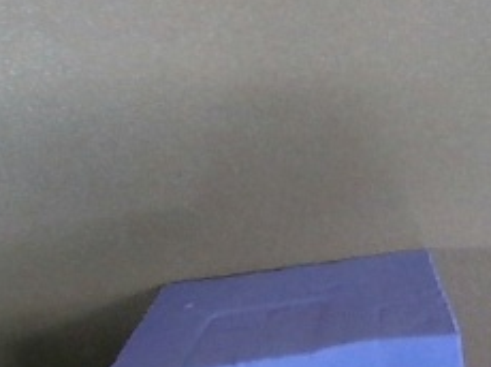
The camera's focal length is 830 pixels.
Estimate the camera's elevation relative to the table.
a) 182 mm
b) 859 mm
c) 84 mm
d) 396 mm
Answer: a) 182 mm
